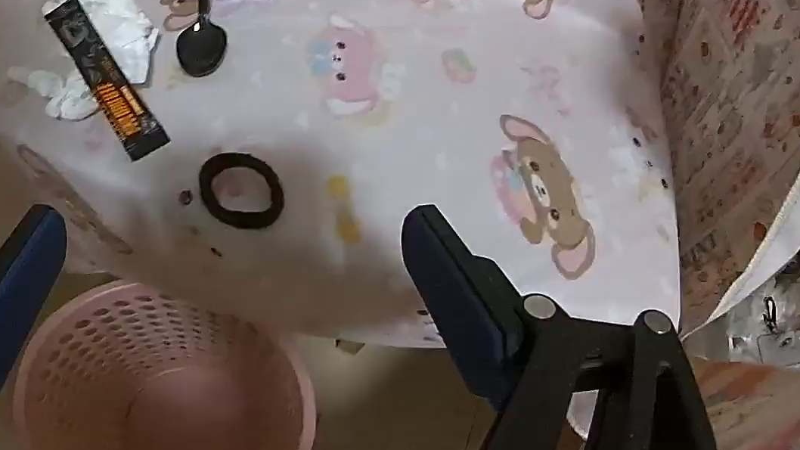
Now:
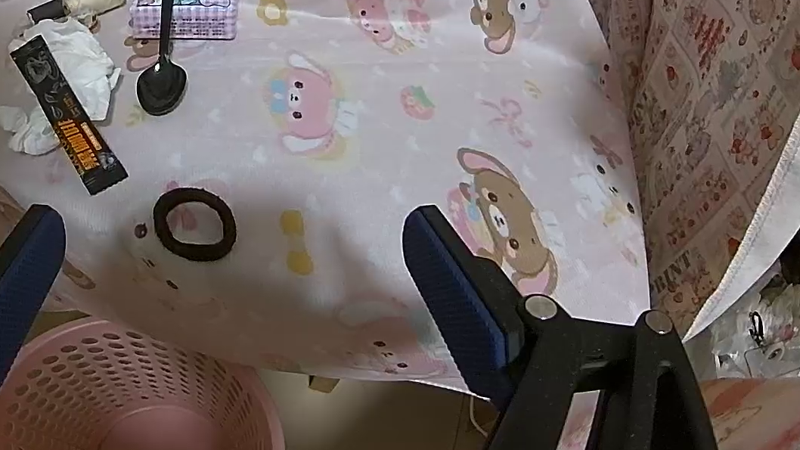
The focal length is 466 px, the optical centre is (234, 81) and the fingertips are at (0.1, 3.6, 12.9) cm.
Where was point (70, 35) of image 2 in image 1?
out of view
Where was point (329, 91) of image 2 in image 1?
[371, 52]
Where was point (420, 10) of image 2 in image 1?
out of view
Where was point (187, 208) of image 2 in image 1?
[232, 173]
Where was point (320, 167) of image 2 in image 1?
[365, 132]
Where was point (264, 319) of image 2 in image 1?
[308, 287]
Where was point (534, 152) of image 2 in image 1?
[573, 121]
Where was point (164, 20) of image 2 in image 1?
out of view
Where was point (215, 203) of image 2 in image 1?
[261, 168]
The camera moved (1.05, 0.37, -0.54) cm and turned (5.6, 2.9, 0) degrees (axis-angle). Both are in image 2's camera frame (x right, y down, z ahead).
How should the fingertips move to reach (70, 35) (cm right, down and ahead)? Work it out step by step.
Same point in image 1: out of view, so can't triangulate
Depth by eye: about 27.5 cm
Right of the camera: about -10.2 cm
Down from the camera: about -2.8 cm
From the fingertips = (right, down, depth) - fingertips = (-10.2, -2.8, 27.5) - (0.1, 3.6, 12.9) = (-10.3, -6.4, 14.6) cm
Between the fingers? no
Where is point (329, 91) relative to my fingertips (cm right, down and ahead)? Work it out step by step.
Same point in image 1: (371, 52)
Lens distortion: too large to triangulate
Depth by eye: about 28.3 cm
Right of the camera = (x - centre x) * depth / focal length = (329 - 234) * 28.3 / 466 = 5.8 cm
Down from the camera = (y - centre y) * depth / focal length = (91 - 81) * 28.3 / 466 = 0.6 cm
From the fingertips = (right, down, depth) - fingertips = (5.8, 0.6, 28.3) - (0.1, 3.6, 12.9) = (5.7, -3.0, 15.4) cm
Between the fingers? no
